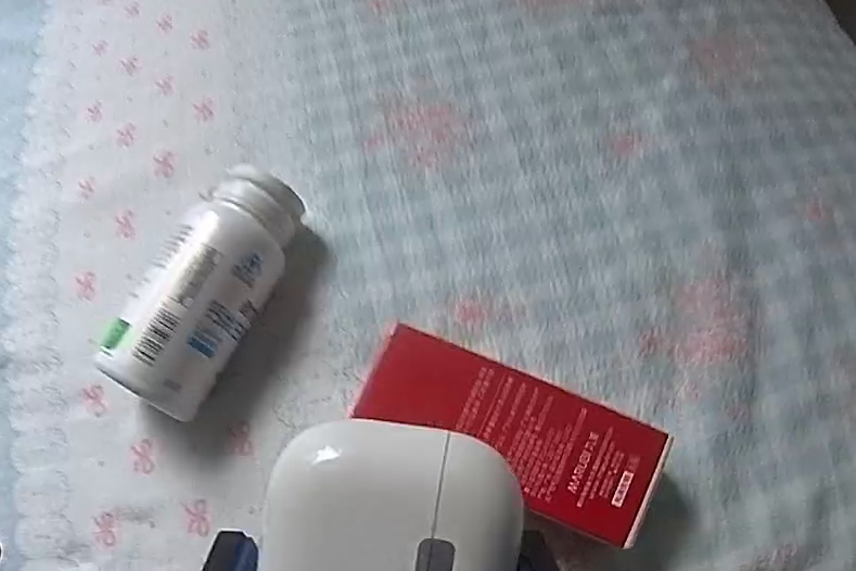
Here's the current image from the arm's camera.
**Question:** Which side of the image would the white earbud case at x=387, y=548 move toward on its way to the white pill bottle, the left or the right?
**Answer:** left

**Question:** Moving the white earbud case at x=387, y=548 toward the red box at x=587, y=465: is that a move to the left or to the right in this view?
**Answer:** right

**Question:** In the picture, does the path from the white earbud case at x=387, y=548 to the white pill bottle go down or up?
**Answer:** up

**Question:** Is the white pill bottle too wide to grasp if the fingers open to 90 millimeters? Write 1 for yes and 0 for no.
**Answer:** 0

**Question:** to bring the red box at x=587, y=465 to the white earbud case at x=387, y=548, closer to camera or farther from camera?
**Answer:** closer

